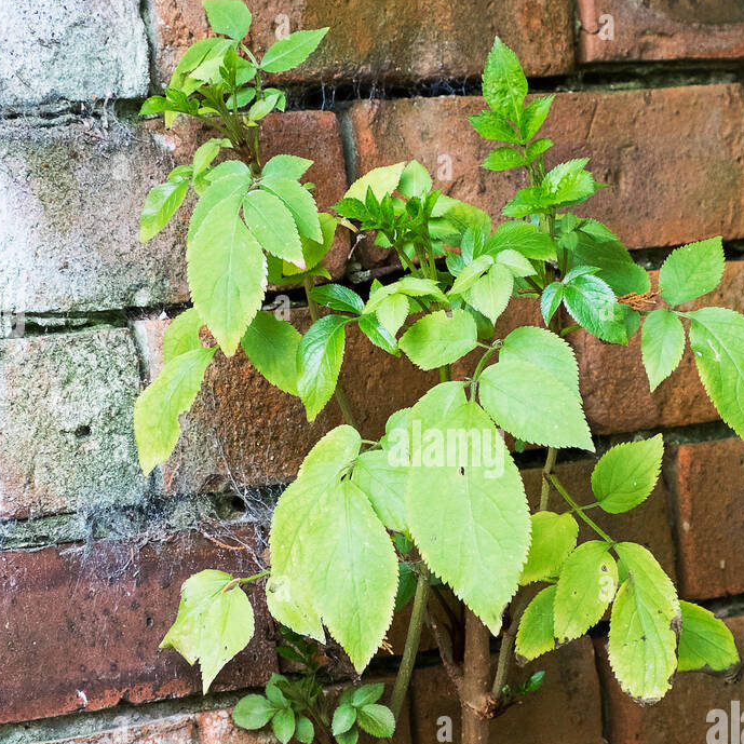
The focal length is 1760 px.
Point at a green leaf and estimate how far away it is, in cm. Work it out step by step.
Location: (465, 502)
Edge pixels: (441, 384), (498, 627)
Apparent span = √((498 − 441)² + (627 − 384)²) = 250 px
Actual span ≈ 10.4 cm
Depth = focal length × actual span / apparent span = 1760 × 10.4 / 250 = 73.2 cm
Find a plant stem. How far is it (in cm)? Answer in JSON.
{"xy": [396, 700], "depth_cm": 90.5}
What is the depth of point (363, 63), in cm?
94.1
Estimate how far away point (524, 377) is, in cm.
75.8
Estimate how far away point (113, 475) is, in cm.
91.2
